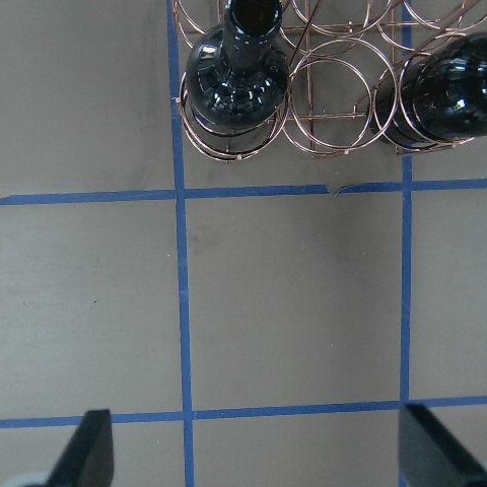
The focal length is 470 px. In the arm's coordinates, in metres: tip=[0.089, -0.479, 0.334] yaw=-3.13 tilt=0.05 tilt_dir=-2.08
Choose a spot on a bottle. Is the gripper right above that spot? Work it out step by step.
Bottle: at (236, 66)
Going straight down, the gripper lands at: (222, 283)
Gap right in the picture ≈ 0.004 m
Gap up in the picture ≈ 0.157 m
Picture right, in the arm's axes = (cos(yaw), sin(yaw)) = (cos(-3.13), sin(-3.13)) = (-1.000, -0.012)
Picture up, in the arm's axes = (-sin(yaw), cos(yaw)) = (0.012, -1.000)
Move = gap right * picture right + gap up * picture up = 0.004 * (-1.000, -0.012) + 0.157 * (0.012, -1.000) = (-0.002, -0.157) m
Goal = tip + move = (0.089, -0.479) + (-0.002, -0.157) = (0.087, -0.636) m
Length of the move = sqrt((-0.002)^2 + (-0.157)^2) = 0.157 m
Lined up (within 0.02 m)? 0.157 >= 0.02, so no
